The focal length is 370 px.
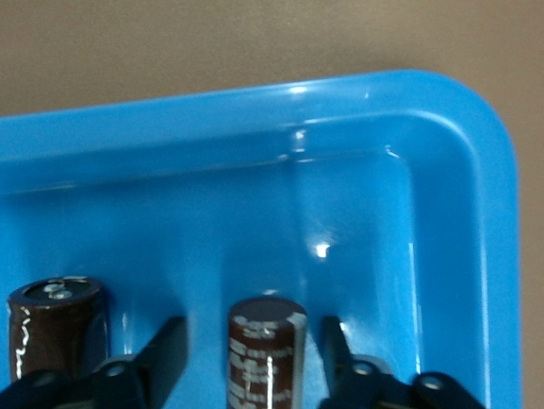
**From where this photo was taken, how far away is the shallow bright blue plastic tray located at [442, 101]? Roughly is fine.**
Maybe 11 centimeters.

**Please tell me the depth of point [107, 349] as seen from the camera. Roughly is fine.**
Its depth is about 15 centimeters.

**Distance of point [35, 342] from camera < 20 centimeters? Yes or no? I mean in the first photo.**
yes

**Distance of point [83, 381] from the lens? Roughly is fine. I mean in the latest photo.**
Depth: 11 centimeters.

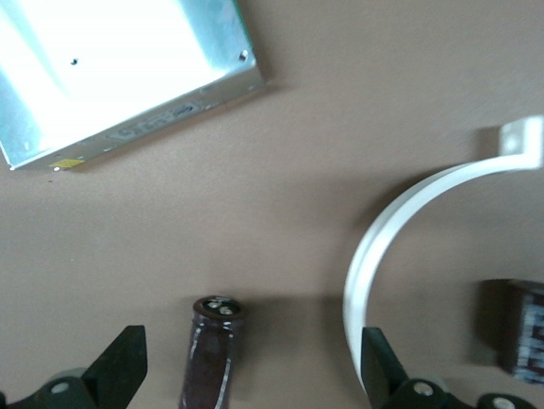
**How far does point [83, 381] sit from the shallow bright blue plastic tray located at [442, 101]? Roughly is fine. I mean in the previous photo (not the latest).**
They're about 14 centimeters apart.

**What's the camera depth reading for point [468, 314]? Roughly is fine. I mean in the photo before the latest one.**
13 centimeters.

